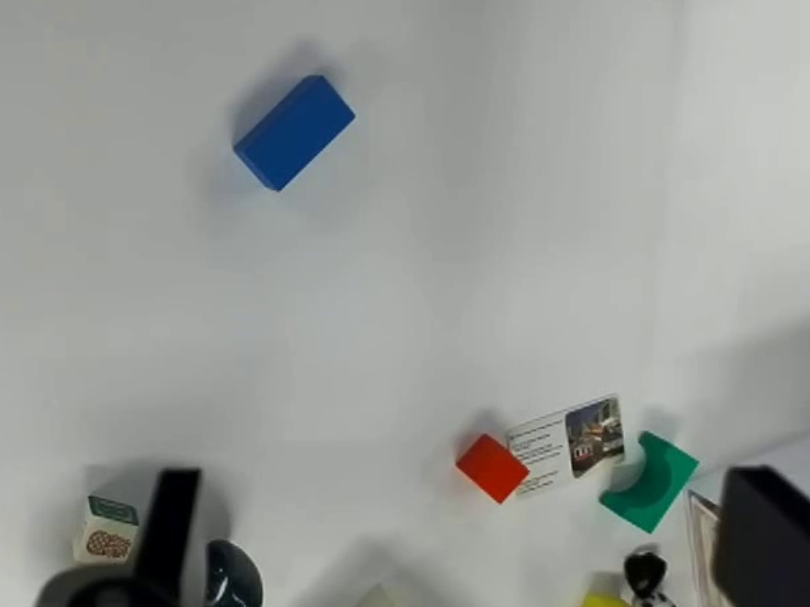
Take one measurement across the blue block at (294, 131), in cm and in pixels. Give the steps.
Physical span ≈ 6.2 cm
Edge pixels: (254, 172), (335, 92)
Span in pixels = sqrt((335 - 254)^2 + (172 - 92)^2) = 114 px
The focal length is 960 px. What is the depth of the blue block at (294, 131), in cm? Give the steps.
Depth = focal length * physical span / span in pixels = 960 * 6.2 / 114 = 52.2 cm
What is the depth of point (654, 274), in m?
0.640
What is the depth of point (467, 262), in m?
0.605
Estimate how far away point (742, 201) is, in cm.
64.2
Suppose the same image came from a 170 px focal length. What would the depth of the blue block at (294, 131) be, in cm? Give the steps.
Depth = focal length * physical span / span in pixels = 170 * 6.2 / 114 = 9.2 cm
